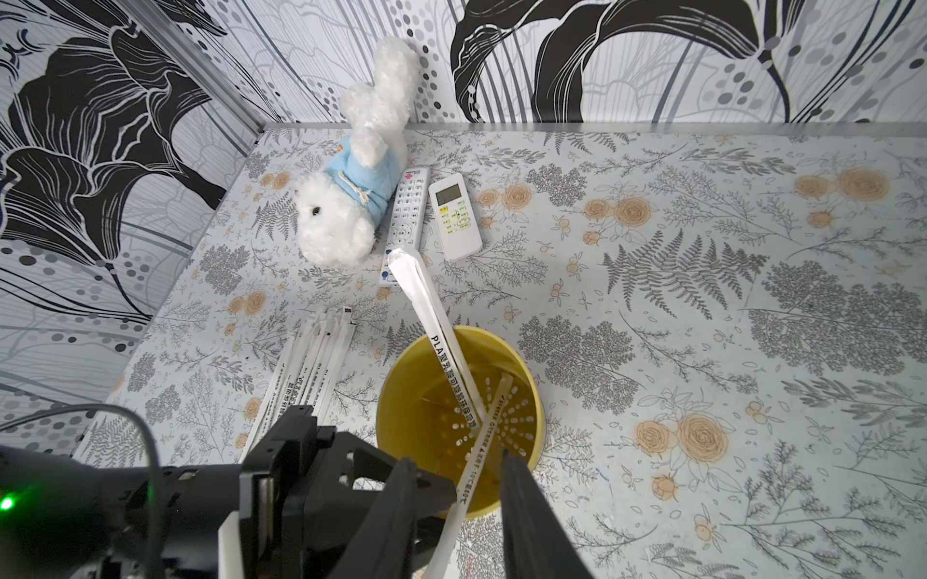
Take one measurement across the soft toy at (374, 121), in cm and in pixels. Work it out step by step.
Physical size ≈ 30.1 cm
Opposite edges: (315, 263), (407, 45)
Size in pixels = √((407 - 315)² + (263 - 45)²) = 237 px
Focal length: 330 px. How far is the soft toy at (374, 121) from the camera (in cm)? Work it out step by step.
Distance from the camera = focal length × physical size / size in pixels = 330 × 30.1 / 237 = 41.9 cm
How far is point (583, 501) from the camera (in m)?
0.30
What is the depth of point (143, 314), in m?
0.64
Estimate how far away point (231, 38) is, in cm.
57.0
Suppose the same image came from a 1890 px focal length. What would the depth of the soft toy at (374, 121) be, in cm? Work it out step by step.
Distance from the camera = focal length × physical size / size in pixels = 1890 × 30.1 / 237 = 240.0 cm
